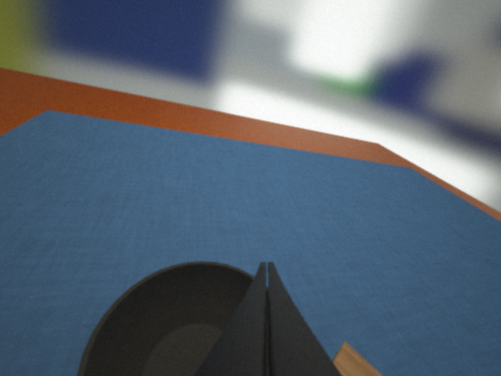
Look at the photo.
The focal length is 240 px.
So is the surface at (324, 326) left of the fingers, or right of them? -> right
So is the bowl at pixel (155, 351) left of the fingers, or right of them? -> left
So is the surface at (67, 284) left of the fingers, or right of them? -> left
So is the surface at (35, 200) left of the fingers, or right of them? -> left
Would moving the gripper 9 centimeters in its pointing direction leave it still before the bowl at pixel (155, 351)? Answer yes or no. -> no
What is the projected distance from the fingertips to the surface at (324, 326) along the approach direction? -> ~9.8 centimeters
